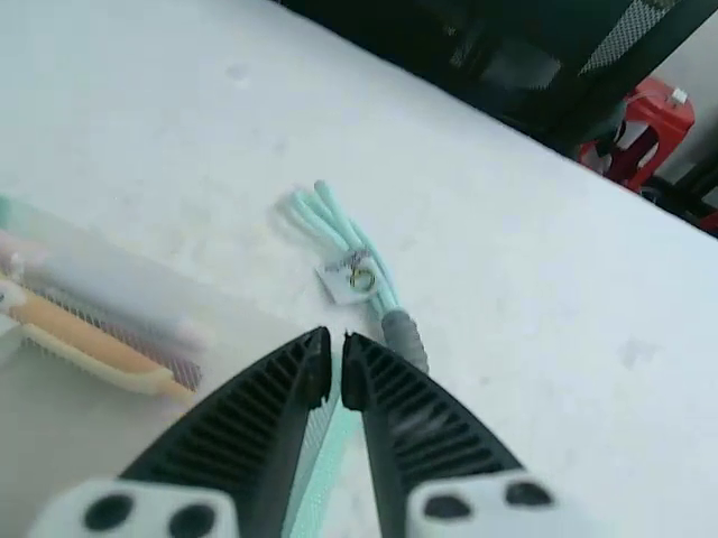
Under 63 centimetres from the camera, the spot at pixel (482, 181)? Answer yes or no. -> yes
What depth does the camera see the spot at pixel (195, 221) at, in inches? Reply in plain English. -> The camera is separated from the spot at pixel (195, 221) by 9.9 inches.
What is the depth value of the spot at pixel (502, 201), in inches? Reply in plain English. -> The distance from the camera to the spot at pixel (502, 201) is 13.3 inches.
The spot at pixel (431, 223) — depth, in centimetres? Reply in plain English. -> The spot at pixel (431, 223) has a depth from the camera of 30.1 centimetres.
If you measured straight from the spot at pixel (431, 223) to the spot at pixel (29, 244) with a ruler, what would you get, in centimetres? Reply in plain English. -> Measured point to point, the spot at pixel (431, 223) and the spot at pixel (29, 244) are 20.0 centimetres apart.
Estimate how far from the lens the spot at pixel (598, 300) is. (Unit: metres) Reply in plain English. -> The z-distance from the camera to the spot at pixel (598, 300) is 0.308 metres.
